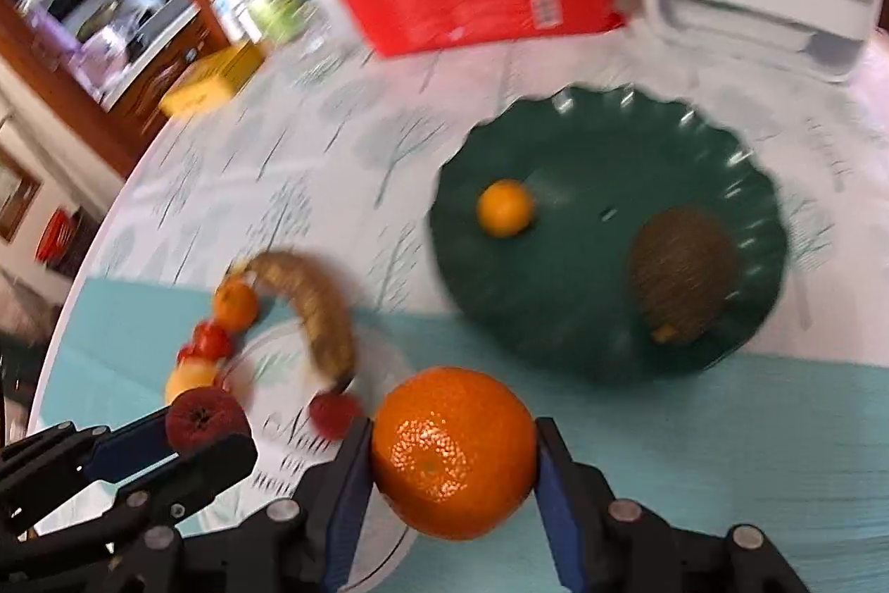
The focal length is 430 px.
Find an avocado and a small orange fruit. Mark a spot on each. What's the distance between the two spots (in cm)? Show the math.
Avocado: pixel (683, 272), depth: about 19.2 cm
Small orange fruit: pixel (505, 206), depth: about 26.7 cm
Gap across the image: about 9.4 cm
Depth gap = 26.7 - 19.2 = 7.5 cm
Total distance = sqrt(gap across the image^2 + depth gap^2) = sqrt(9.4^2 + 7.5^2) = 12.0 cm
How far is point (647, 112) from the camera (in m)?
0.282
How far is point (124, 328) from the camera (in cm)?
38.3
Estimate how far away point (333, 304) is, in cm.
27.2
